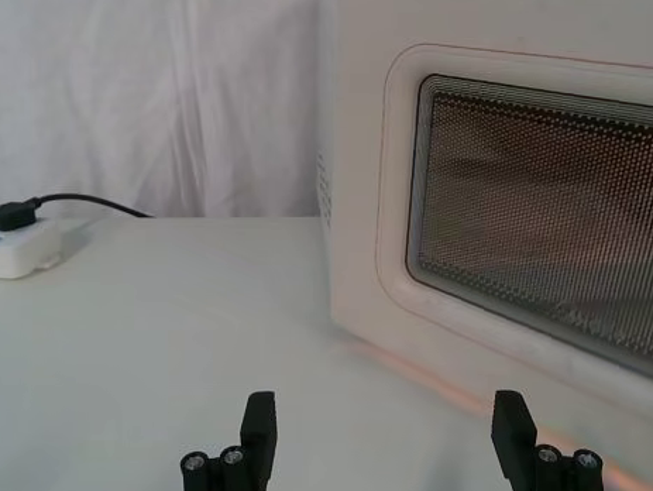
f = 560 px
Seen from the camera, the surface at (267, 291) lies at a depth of 474 millimetres.
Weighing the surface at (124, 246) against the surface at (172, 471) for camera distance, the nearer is the surface at (172, 471).
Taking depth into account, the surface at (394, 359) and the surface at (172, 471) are 159 millimetres apart.
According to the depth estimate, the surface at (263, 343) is 404 millimetres from the camera.
